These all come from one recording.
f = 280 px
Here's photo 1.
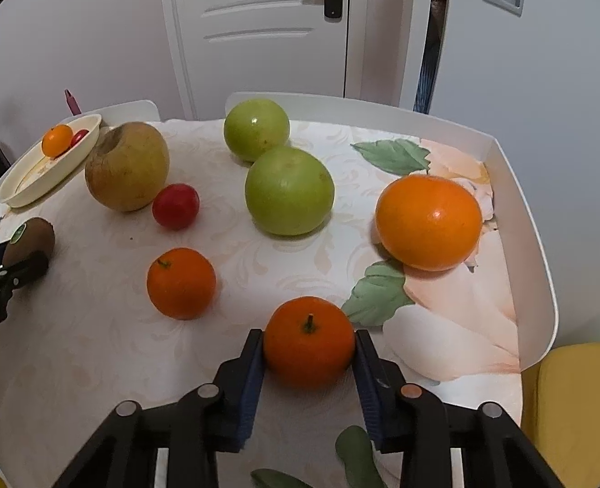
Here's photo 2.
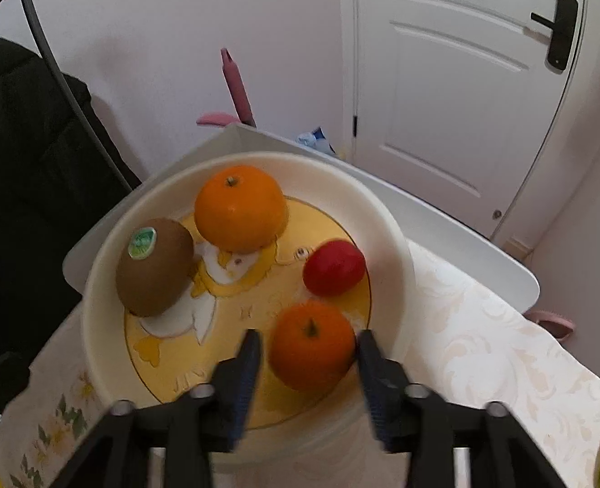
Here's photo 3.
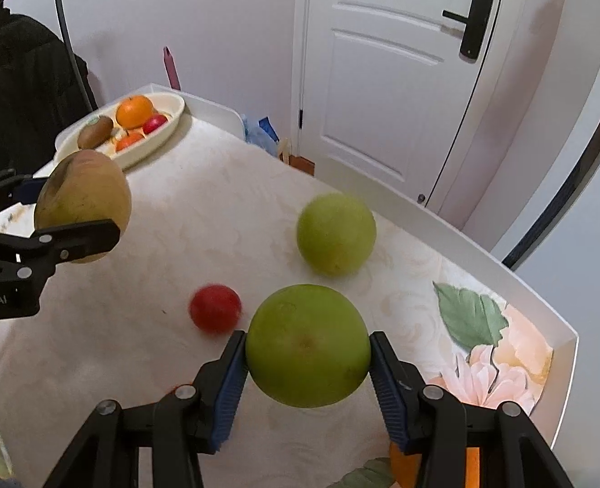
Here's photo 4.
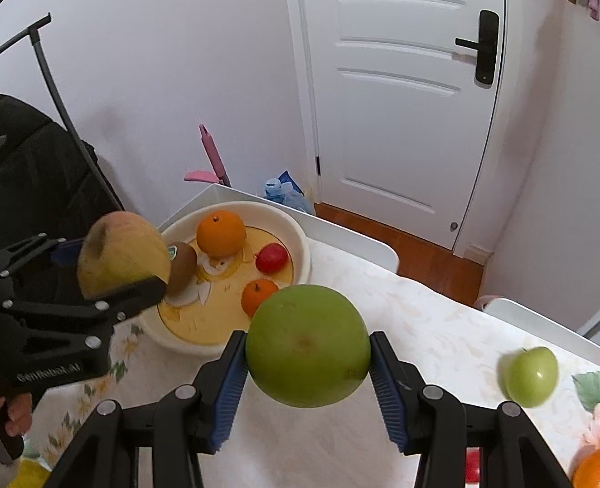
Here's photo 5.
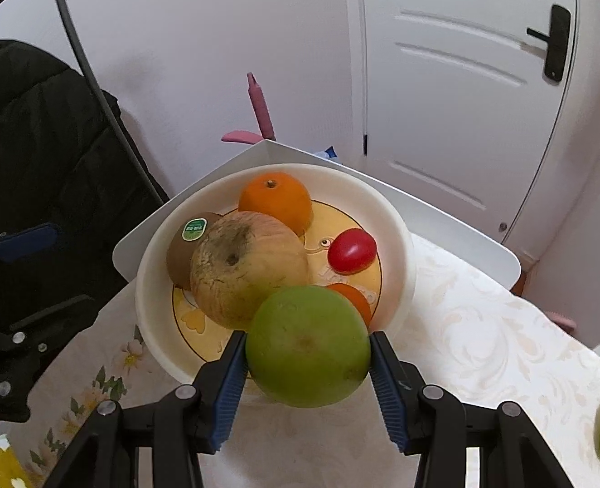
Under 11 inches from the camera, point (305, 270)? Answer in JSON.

{"answer": true}

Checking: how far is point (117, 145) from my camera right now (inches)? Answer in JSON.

{"answer_in": 15.7}

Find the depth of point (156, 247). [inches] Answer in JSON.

{"answer_in": 7.9}

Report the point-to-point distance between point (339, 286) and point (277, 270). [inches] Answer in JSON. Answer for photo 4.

{"answer_in": 2.6}

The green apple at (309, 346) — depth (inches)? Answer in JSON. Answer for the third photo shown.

{"answer_in": 3.6}

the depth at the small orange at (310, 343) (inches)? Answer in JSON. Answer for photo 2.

{"answer_in": 4.1}

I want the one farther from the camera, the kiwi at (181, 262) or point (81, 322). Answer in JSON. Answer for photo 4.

{"answer": "kiwi at (181, 262)"}

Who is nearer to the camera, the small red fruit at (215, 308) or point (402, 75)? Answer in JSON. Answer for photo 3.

{"answer": "small red fruit at (215, 308)"}

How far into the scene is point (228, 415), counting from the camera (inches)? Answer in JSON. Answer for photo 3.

{"answer_in": 2.9}

